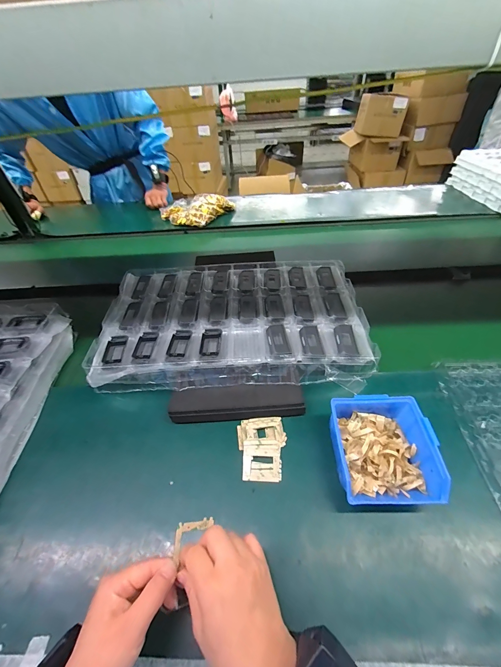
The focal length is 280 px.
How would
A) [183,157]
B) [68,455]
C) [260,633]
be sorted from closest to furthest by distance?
1. [260,633]
2. [68,455]
3. [183,157]

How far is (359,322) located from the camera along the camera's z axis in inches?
21.14

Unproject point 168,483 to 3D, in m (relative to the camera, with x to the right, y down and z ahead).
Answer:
(-0.118, 0.216, 0.405)

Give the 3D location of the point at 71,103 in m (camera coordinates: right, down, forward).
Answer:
(-0.657, -0.845, 1.035)

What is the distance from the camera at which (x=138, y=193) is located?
130.8 centimetres

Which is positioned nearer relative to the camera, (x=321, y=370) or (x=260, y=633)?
(x=260, y=633)

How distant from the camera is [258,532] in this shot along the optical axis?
0.367 meters

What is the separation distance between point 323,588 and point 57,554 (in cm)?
33.5

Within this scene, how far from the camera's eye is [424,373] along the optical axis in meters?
0.510

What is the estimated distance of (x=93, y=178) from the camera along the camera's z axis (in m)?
1.236

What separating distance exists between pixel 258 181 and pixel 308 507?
71.62 inches

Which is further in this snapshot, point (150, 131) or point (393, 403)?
point (150, 131)

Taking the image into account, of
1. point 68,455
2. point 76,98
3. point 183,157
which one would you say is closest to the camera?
point 68,455

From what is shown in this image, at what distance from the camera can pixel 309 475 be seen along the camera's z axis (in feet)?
1.343

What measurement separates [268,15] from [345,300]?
2.043 metres

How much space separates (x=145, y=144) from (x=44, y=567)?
1.303 metres

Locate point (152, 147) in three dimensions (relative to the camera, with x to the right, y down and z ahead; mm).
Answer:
(-391, -740, 1123)

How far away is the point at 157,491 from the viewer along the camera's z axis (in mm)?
401

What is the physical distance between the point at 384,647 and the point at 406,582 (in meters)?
0.065

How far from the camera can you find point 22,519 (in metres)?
0.398

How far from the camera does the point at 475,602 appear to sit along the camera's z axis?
308 mm

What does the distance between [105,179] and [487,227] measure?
149.9 cm

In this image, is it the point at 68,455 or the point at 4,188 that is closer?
the point at 68,455
